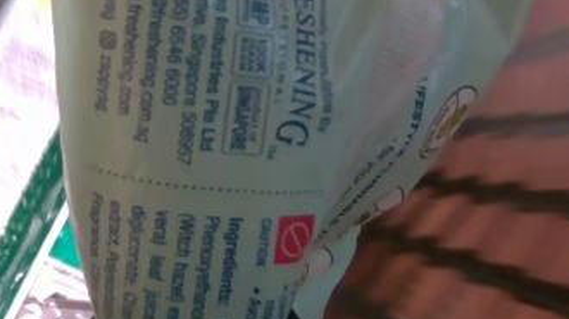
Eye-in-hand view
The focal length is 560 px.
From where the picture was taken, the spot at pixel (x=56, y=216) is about 10.3 inches away.
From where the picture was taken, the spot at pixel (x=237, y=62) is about 2.5 inches away.
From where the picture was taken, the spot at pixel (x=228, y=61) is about 2.5 inches away.
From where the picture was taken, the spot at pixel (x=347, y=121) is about 3.1 inches away.
